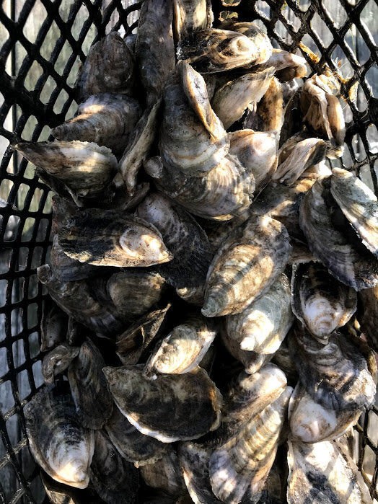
how far away is the single oyster shell at 164,401 from the camera in this shot
Measure in centimeters. Answer in JSON.
Answer: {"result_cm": 41.9}
How long would the single oyster shell at 164,401 be if I held it up to a ruler (centimeters)? Answer in JSON.
Answer: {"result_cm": 7.4}
What does the single oyster shell at 164,401 measure across (centimeters)? Answer in JSON.
Answer: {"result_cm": 4.2}
